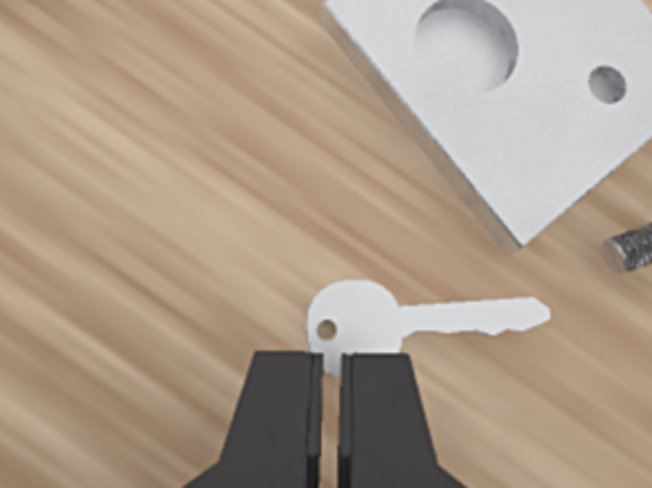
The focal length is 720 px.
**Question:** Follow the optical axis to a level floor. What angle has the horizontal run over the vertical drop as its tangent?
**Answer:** 10°

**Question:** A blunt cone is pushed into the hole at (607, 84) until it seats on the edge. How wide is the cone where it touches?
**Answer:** 0.009 m

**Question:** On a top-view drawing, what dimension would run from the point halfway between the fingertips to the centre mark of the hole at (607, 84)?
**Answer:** 0.086 m

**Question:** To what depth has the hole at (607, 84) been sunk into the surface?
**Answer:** 0.005 m

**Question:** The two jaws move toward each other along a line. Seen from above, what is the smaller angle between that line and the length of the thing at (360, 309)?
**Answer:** 6°

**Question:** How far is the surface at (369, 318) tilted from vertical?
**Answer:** 90°

